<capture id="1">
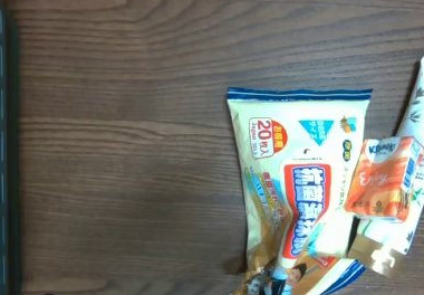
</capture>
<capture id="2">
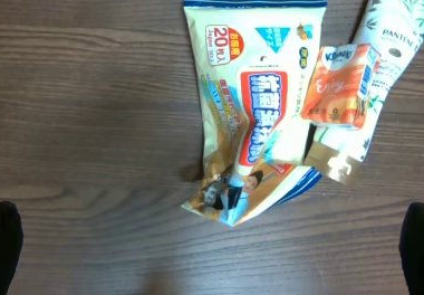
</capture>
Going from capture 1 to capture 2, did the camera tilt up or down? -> down
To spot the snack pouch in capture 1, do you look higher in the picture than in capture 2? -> no
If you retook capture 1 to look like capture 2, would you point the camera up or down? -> down
